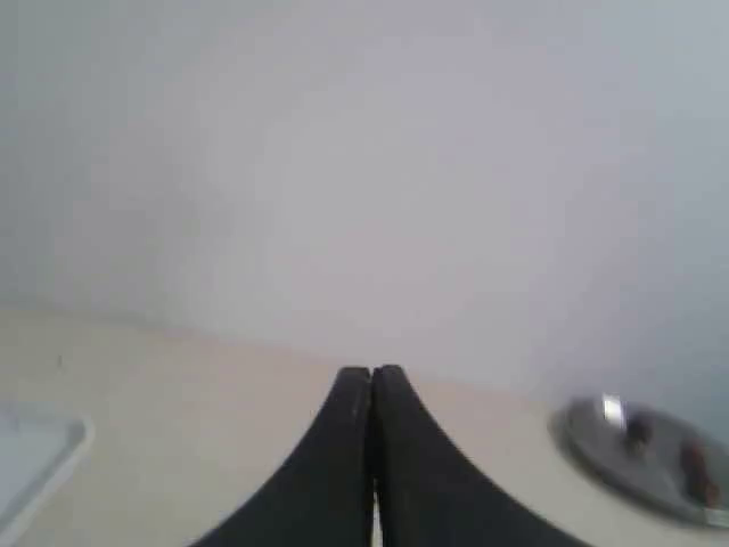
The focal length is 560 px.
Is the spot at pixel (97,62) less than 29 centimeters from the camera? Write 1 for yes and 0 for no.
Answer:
0
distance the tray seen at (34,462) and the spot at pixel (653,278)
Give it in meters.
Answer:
0.633 meters
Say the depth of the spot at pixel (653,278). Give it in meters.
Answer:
0.643 meters
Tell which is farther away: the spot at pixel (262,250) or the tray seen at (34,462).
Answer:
The spot at pixel (262,250)
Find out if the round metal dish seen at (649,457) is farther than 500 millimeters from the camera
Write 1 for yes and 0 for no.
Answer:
1
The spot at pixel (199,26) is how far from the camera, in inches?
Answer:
23.3 inches
